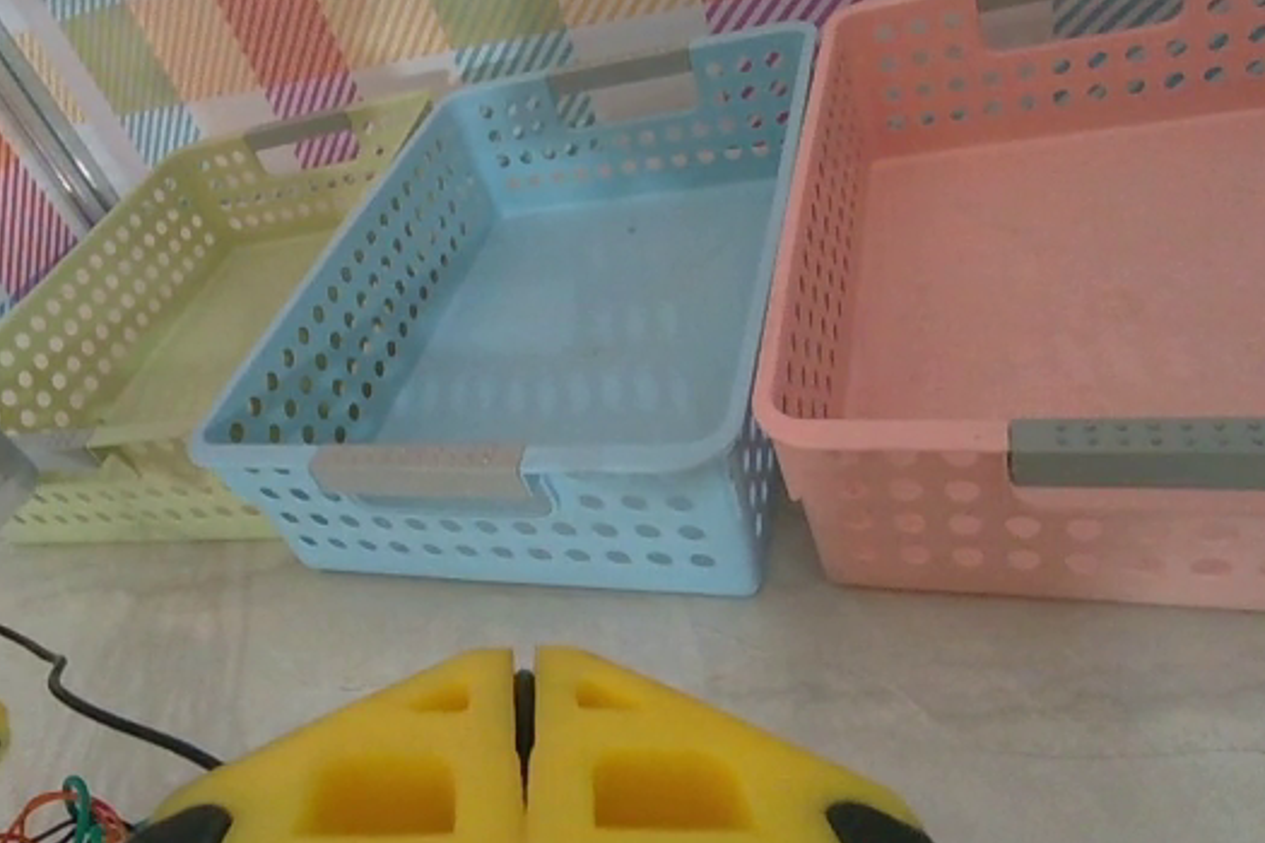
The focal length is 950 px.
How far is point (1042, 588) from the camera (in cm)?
27.8
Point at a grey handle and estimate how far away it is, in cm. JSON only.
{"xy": [1054, 451], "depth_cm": 22.4}
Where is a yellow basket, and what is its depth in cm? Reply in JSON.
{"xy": [112, 360], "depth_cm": 57.5}
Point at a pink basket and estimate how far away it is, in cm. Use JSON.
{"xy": [1027, 372], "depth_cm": 34.8}
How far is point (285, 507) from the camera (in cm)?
36.6
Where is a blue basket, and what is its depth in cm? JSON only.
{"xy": [502, 384], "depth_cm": 45.4}
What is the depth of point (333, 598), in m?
0.388
